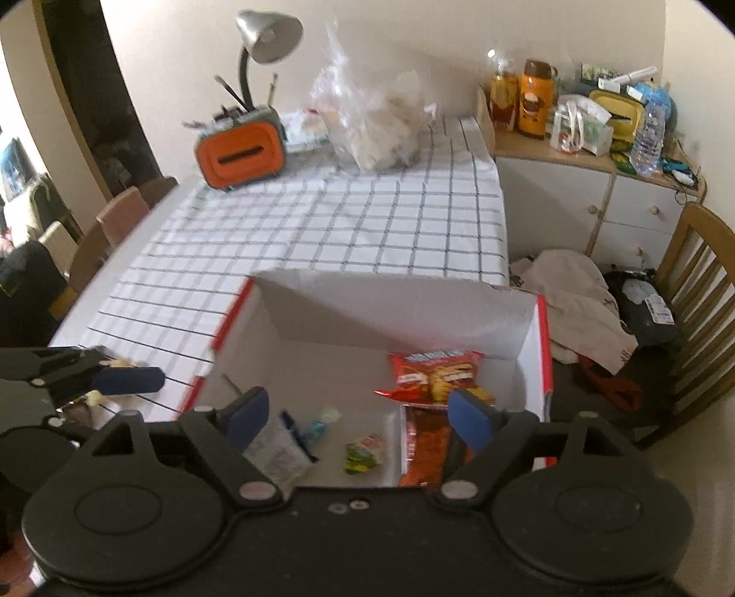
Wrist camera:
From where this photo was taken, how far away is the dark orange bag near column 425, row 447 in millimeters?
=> 255 millimetres
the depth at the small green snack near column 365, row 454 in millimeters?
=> 297 millimetres
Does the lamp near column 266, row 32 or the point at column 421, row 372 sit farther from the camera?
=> the lamp near column 266, row 32
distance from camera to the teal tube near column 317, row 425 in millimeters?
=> 323 millimetres
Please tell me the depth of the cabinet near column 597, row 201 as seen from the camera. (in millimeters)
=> 642 millimetres
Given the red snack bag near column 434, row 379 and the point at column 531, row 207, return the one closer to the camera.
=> the red snack bag near column 434, row 379
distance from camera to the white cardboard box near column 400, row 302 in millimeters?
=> 327 millimetres
